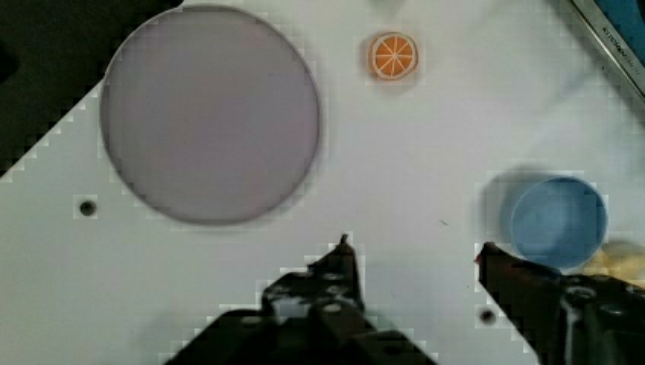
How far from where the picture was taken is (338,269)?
13.7 cm

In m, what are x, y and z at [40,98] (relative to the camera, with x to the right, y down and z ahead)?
(-0.698, -0.192, 1.133)

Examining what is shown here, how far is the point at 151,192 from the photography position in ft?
1.684

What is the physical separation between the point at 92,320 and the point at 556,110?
0.589 m

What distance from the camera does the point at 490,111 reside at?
551mm

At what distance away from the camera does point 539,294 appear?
0.453 ft

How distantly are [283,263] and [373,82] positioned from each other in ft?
0.771

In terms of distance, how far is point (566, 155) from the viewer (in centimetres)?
55.2

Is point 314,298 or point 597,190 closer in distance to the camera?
point 314,298

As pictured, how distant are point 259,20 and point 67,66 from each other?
83.6 centimetres

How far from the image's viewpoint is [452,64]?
0.551m

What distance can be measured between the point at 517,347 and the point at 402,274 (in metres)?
0.159

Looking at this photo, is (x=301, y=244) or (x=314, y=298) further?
(x=301, y=244)

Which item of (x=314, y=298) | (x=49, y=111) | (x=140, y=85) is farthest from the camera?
(x=49, y=111)

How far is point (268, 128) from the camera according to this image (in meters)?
0.528

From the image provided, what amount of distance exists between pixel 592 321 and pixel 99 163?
0.533 meters

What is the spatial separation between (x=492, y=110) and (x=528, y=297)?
44.2 cm

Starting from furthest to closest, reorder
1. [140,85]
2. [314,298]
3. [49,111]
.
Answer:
[49,111], [140,85], [314,298]

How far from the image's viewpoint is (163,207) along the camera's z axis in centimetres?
51.5

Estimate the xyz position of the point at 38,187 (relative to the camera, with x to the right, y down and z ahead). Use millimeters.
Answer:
(-328, 11, 530)

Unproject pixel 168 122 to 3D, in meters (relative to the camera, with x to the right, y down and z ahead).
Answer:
(-0.176, -0.060, 0.510)

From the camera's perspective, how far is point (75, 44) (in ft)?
3.725
